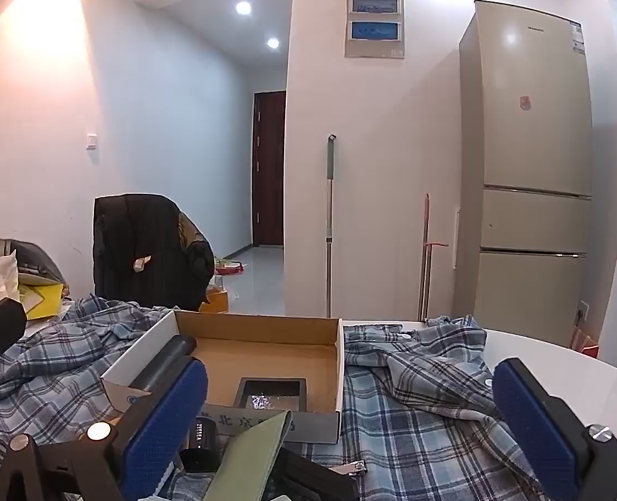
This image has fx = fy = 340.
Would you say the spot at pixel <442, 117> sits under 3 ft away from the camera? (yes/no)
no
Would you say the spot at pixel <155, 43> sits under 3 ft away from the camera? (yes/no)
no
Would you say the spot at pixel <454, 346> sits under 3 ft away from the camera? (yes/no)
yes
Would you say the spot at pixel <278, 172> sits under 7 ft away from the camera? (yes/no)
no
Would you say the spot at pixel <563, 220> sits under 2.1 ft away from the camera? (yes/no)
no
